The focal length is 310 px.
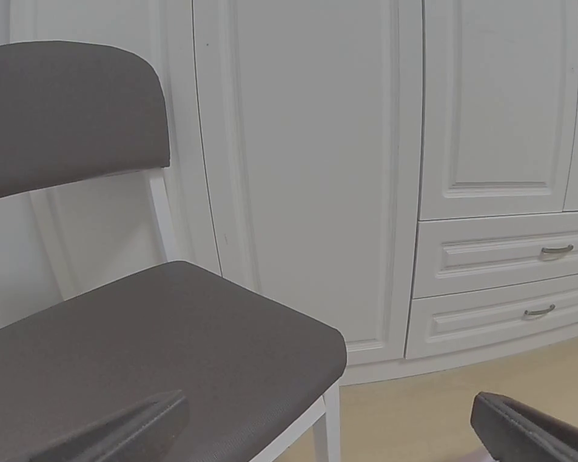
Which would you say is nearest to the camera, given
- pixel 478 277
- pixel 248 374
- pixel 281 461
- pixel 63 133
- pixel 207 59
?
pixel 248 374

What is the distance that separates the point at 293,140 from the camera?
0.54 metres

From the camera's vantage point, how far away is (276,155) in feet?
1.81

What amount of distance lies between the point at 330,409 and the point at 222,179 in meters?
0.41

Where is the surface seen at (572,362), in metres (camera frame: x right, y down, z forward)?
(0.827, 0.388, 0.652)

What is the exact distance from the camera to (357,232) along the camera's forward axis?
0.60 metres

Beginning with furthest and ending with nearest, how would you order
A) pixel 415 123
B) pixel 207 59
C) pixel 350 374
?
pixel 350 374 → pixel 415 123 → pixel 207 59

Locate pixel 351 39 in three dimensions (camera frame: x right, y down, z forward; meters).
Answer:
(0.099, -0.329, 0.482)

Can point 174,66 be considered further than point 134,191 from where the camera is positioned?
No

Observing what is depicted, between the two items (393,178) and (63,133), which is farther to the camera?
(393,178)

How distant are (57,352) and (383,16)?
0.67 metres

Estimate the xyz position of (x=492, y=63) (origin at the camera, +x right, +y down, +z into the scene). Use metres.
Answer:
(0.379, -0.330, 0.486)

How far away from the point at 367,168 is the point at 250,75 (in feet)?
0.86

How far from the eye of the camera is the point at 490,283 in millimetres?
644

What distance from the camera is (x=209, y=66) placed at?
498 mm

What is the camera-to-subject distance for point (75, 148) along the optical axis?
1.303 feet

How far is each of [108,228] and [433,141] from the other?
648 millimetres

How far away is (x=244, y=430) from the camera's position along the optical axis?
8.20 inches

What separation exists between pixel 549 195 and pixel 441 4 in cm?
47.8

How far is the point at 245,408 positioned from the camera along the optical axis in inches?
8.91

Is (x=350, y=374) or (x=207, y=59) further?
(x=350, y=374)

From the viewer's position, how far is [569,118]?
1.683 ft

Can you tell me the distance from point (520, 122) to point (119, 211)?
81.8cm
